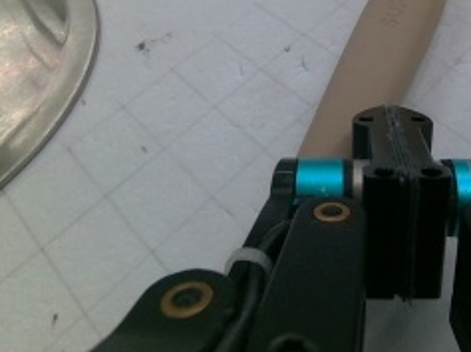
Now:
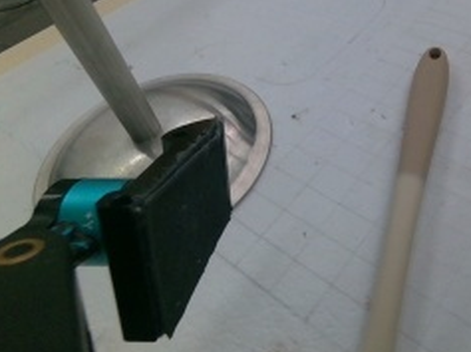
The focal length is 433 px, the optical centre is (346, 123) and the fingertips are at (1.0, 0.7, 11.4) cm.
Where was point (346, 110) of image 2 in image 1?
[240, 43]
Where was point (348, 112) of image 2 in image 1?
[243, 48]
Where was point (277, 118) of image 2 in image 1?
[110, 46]
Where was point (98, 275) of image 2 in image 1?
out of view
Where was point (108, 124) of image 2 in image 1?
out of view
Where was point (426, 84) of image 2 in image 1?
[397, 3]
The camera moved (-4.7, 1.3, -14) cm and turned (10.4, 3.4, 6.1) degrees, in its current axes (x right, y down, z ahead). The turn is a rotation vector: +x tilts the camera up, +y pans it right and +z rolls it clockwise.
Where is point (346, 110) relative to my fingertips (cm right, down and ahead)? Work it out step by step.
Match in image 1: (240, 43)
Lens distortion: small
Corrected for the turn = (240, 43) rotated by (-10.4, -3.4, -6.1) degrees = (210, 135)
Disparity in x = 210 - 346 = -136 px
Pixels from centre = 210 - 346 = -136 px
Depth = (focal length · move right - pixels from centre · move ahead) / disparity = (433 · (-4.7) - (-136) · (-14)) / (-136) = (-2035.1 - 1904) / (-136) = -3939.1 / (-136) = 29.0 cm
Right of the camera = (x - centre x) · depth / focal length = (346 - 346) · 29.0 / 433 = 0.0 cm
Down from the camera = (y - centre y) · depth / focal length = (110 - 123) · 29.0 / 433 = -0.9 cm
From the fingertips = (right, down, depth) - fingertips = (0.0, -0.9, 29.0) - (1.0, 0.7, 11.4) = (-1.0, -1.6, 17.6) cm
Is that point where the fingertips would close? no
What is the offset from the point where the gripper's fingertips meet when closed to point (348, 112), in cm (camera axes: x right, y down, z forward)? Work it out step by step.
Match in image 1: (243, 48)
Lens distortion: small
Corrected for the turn = (243, 48) rotated by (-10.4, -3.4, -6.1) degrees = (214, 139)
Disparity in x = 214 - 348 = -134 px
Pixels from centre = 214 - 346 = -132 px
Depth = (focal length · move right - pixels from centre · move ahead) / disparity = (433 · (-4.7) - (-132) · (-14)) / (-134) = (-2035.1 - 1848) / (-134) = -3883.1 / (-134) = 29.0 cm
Right of the camera = (x - centre x) · depth / focal length = (348 - 346) · 29.0 / 433 = 0.1 cm
Down from the camera = (y - centre y) · depth / focal length = (112 - 123) · 29.0 / 433 = -0.7 cm
From the fingertips = (right, down, depth) - fingertips = (0.1, -0.7, 29.0) - (1.0, 0.7, 11.4) = (-0.9, -1.4, 17.6) cm
Is that point where the fingertips would close? no
